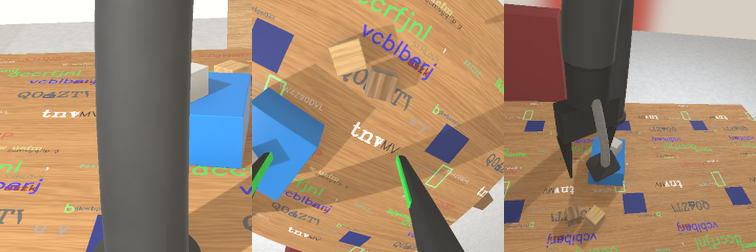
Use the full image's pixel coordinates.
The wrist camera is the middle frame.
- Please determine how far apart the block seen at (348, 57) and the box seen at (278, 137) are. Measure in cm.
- About 13.0 centimetres
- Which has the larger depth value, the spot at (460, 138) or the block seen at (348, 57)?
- The spot at (460, 138)
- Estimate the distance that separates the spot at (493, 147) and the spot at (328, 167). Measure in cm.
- About 31.6 centimetres
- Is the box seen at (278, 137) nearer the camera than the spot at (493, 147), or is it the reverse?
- The box seen at (278, 137)
